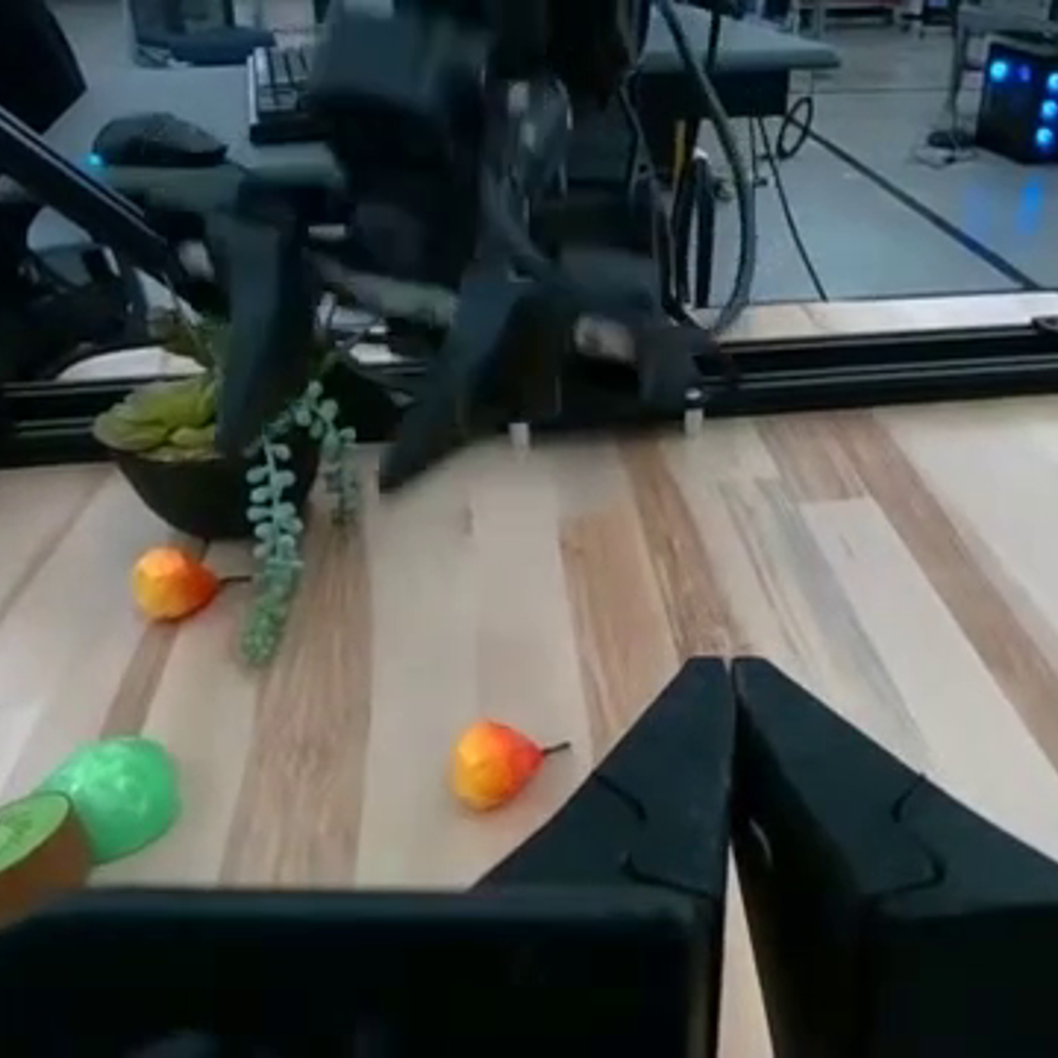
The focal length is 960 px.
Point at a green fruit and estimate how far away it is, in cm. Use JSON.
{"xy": [119, 777], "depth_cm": 33.4}
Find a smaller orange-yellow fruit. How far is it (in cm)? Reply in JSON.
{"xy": [177, 586], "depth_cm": 43.0}
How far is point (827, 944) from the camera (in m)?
0.068
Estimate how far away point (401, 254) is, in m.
0.325
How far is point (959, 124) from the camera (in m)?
5.267
